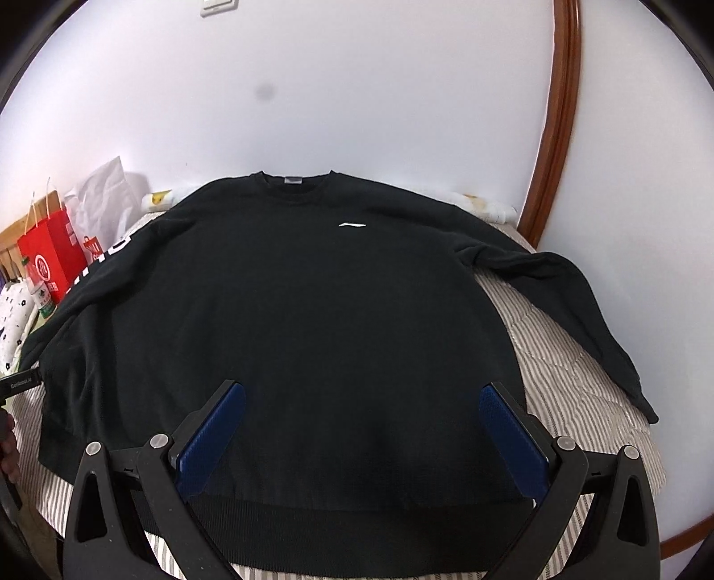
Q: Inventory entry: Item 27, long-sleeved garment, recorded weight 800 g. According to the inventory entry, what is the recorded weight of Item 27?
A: The recorded weight of Item 27 is 800 g.
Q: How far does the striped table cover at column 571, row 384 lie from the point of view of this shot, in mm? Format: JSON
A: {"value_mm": 217}
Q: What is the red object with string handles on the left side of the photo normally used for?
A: It is a bag that is normally used for carrying purchases or other items.
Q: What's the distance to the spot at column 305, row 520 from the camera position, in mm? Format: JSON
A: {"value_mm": 124}
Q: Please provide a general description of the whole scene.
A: A dark long-sleeved garment is spread out on a striped, quilted surface against a pale wall. Two gripper fingers with blue pads extend into the view from the bottom, and a red bag and a white bag stand at the left. A strip of brown wooden trim runs along the wall on the right.
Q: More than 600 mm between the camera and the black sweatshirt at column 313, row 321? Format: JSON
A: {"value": false}
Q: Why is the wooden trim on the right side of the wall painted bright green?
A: The trim is brown, not green.
